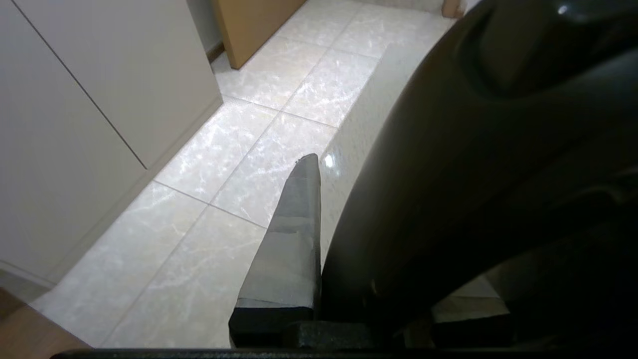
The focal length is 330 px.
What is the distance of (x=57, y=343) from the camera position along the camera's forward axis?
0.968 meters

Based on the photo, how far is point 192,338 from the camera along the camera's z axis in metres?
0.954
